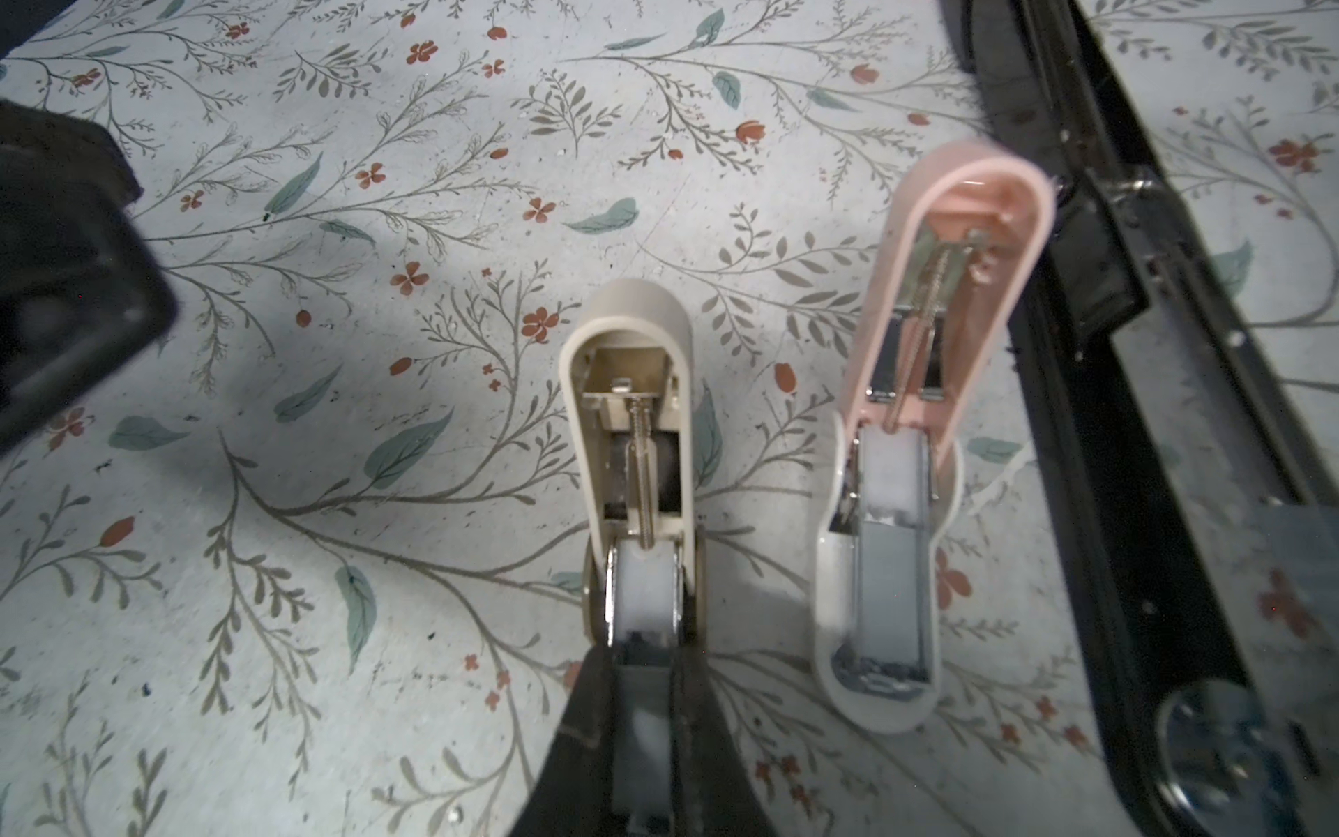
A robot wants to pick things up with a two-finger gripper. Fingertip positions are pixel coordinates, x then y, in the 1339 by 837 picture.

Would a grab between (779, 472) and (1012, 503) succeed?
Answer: Yes

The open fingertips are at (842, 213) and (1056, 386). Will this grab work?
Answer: Yes

